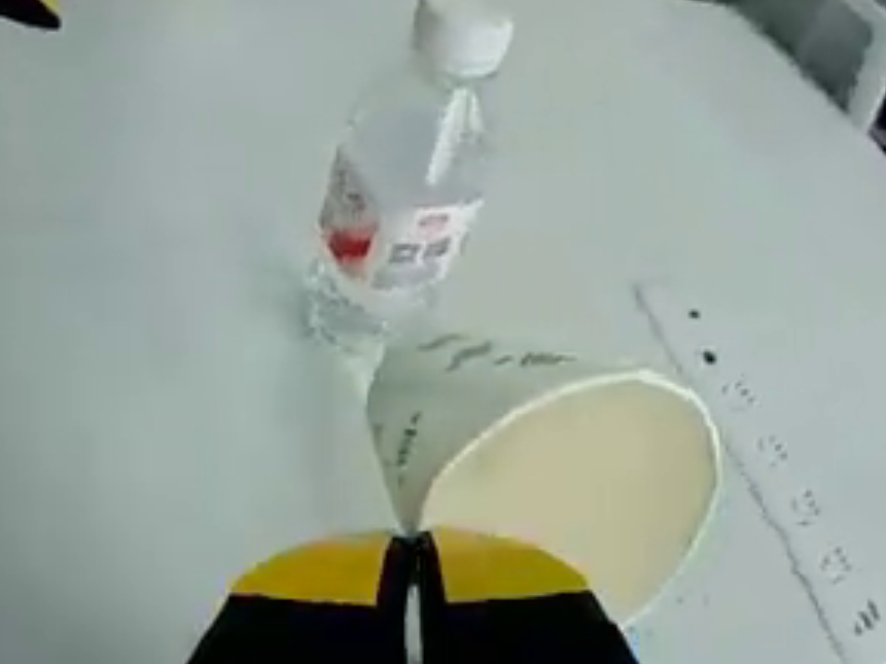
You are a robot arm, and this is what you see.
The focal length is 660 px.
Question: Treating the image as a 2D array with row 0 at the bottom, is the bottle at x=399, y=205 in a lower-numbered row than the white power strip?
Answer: no

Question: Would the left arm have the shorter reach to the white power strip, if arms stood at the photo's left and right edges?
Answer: no

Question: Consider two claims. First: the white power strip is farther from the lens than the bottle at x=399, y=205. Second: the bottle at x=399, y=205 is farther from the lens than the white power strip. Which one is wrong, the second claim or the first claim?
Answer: the second claim

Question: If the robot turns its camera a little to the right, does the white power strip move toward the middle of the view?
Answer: yes

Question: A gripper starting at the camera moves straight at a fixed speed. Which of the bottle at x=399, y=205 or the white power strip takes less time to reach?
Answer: the bottle

